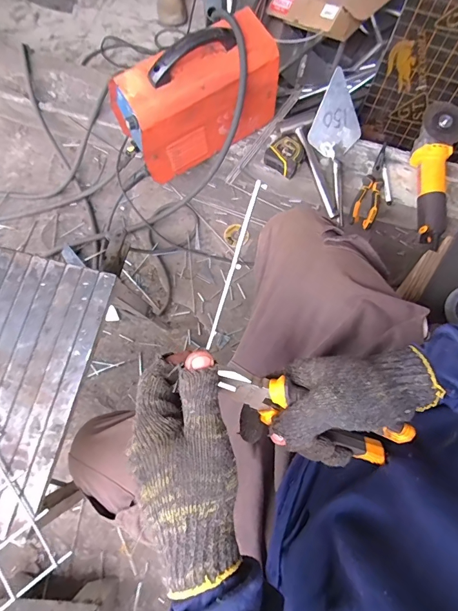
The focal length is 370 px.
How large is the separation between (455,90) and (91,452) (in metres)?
1.01

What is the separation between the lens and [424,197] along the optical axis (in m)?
0.82

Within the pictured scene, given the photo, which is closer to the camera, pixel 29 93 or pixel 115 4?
pixel 29 93

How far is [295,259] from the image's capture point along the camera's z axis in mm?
541

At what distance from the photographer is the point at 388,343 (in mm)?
446

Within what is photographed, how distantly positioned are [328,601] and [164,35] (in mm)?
1739

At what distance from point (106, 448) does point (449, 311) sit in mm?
557

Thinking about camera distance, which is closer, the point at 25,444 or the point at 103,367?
the point at 25,444

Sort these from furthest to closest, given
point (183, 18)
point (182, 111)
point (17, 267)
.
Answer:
point (183, 18) → point (182, 111) → point (17, 267)

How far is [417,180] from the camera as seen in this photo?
83.2 cm

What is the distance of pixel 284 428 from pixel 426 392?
11.7cm

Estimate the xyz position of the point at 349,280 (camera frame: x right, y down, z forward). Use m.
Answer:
(0.164, -0.034, 0.501)

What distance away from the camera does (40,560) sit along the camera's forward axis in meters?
0.79

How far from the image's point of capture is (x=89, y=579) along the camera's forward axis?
2.530 feet

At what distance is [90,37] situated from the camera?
1420mm

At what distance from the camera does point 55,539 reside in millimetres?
792

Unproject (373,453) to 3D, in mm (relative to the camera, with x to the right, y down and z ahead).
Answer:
(134, 137, 340)

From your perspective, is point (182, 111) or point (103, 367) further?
point (103, 367)

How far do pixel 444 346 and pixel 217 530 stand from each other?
8.85 inches

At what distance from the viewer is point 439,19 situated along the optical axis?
70.2 centimetres

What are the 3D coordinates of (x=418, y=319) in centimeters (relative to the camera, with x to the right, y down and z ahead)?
(22.9, 1.7, 44.2)

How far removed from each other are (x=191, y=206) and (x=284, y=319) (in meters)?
0.55

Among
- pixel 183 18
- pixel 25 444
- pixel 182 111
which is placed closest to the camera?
pixel 25 444
